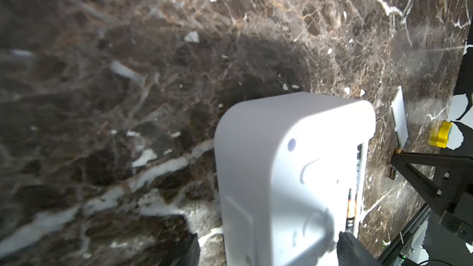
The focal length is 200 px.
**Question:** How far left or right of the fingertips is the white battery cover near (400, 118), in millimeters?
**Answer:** right: 180 millimeters

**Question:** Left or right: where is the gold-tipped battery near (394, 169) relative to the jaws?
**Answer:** right

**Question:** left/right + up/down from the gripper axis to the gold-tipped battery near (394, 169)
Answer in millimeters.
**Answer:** right: 191 millimeters and down: 90 millimeters

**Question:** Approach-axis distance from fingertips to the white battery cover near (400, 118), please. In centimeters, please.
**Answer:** ~17.6 centimeters

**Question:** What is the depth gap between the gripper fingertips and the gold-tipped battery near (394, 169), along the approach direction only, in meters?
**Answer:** ~0.170 meters

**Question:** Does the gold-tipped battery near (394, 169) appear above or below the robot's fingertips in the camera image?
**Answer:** above

